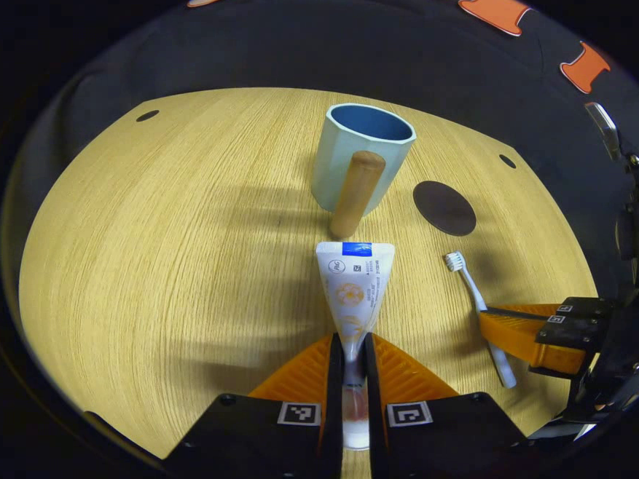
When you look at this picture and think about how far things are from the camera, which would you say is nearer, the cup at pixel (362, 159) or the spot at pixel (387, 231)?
Comparing the cup at pixel (362, 159) with the spot at pixel (387, 231), the nearer to the camera is the cup at pixel (362, 159).

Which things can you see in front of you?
Cup, tube, toothbrush, wooden table, grippers

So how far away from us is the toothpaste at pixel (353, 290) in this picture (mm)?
The distance from the camera to the toothpaste at pixel (353, 290) is 139mm.

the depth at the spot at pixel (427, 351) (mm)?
Measured from the camera, the spot at pixel (427, 351) is 173mm away.

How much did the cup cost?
I can't tell the cup's price from a photo.

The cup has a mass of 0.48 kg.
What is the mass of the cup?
The cup has a mass of 0.48 kg.

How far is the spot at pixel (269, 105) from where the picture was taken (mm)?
The distance between the lens and the spot at pixel (269, 105) is 394mm.

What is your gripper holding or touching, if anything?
My gripper is holding a mostly white tube between its orange fingers.

